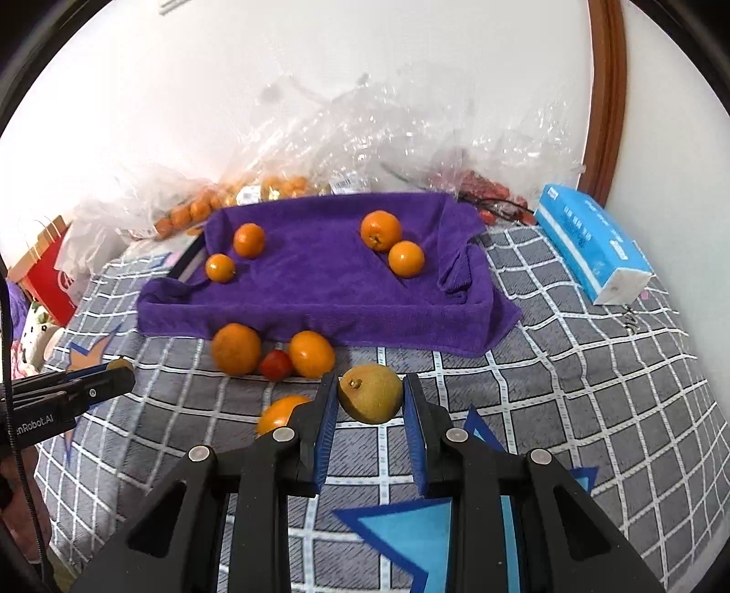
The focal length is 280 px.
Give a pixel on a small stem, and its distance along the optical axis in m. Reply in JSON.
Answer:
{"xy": [355, 385], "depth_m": 0.102}

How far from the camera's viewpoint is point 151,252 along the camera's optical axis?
0.368 metres

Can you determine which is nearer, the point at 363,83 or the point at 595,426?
the point at 595,426

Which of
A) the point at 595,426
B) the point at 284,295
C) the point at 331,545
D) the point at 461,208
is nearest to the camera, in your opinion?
the point at 331,545

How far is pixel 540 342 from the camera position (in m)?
0.201

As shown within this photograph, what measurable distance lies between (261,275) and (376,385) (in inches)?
9.01

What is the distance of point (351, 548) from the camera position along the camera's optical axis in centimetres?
11.3

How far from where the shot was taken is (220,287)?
0.280 meters

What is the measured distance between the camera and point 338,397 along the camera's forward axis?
107 millimetres

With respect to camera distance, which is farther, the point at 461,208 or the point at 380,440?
the point at 461,208

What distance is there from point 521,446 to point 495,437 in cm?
2.0

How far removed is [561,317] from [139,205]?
1.860 feet

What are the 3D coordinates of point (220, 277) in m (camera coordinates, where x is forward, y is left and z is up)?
(0.271, 0.161, 0.036)

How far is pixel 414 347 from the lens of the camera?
0.689 ft

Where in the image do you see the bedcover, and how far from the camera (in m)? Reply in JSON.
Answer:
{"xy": [592, 365], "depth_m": 0.173}

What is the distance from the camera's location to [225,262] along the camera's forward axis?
27.2 cm

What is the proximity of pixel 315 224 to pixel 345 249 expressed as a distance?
0.078 metres

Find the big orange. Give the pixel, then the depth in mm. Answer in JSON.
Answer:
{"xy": [236, 349], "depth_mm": 193}

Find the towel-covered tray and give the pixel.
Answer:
(320, 300)

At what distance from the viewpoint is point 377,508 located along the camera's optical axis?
5.23 inches

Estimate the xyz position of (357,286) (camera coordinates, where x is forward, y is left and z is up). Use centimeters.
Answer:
(26.2, 1.1, 2.2)
